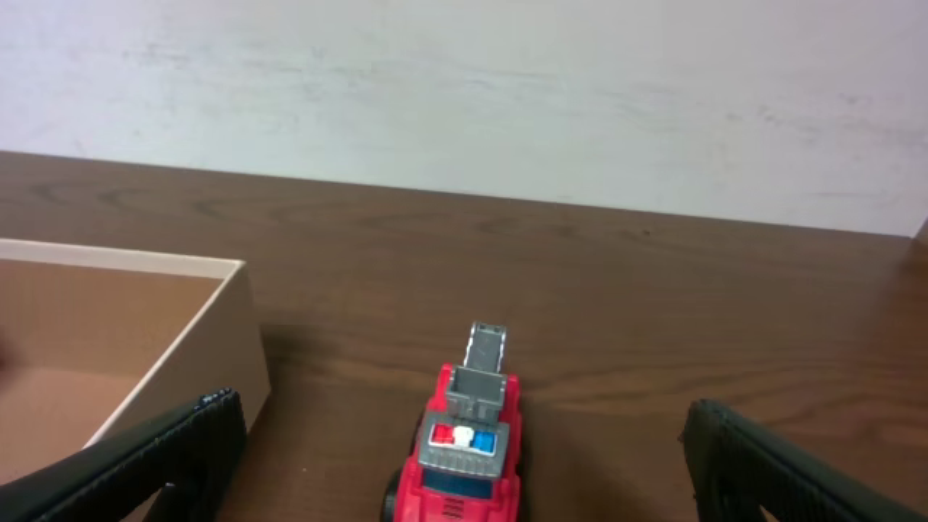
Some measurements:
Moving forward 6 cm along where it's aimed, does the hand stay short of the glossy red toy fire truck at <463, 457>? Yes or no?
yes
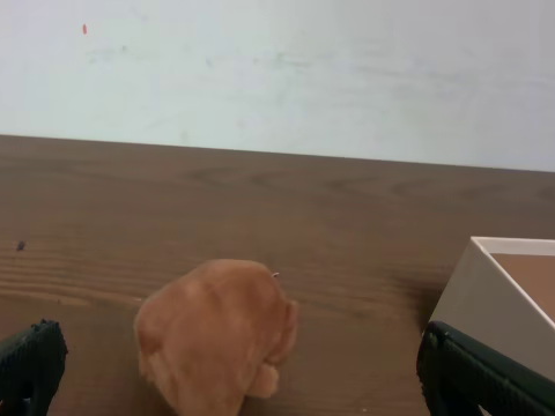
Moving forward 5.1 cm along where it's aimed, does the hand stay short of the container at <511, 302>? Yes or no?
yes
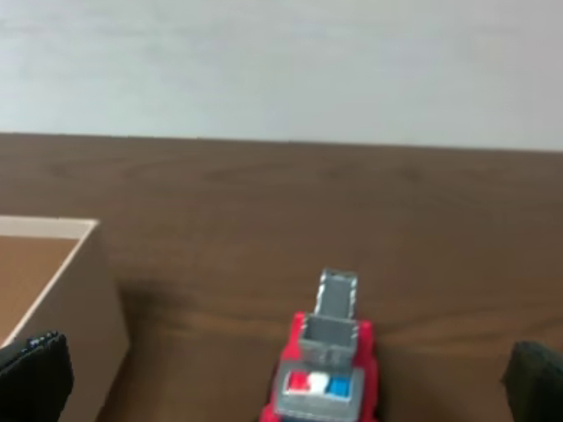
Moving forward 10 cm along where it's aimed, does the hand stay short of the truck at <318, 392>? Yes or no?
no
